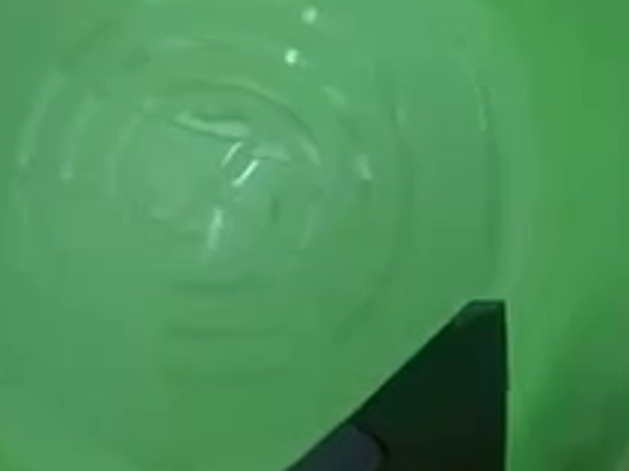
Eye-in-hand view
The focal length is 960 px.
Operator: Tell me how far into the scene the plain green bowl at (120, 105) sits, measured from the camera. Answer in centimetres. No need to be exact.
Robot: 14 cm or so.
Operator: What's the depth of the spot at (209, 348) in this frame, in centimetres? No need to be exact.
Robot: Its depth is about 14 cm.
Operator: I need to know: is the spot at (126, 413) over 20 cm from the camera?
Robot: no
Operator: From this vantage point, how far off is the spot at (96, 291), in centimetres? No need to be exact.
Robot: 14 cm, roughly.
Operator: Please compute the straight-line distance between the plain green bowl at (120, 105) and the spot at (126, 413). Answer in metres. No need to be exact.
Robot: Straight line: 0.04 m.
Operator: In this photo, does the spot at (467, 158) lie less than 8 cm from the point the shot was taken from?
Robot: no
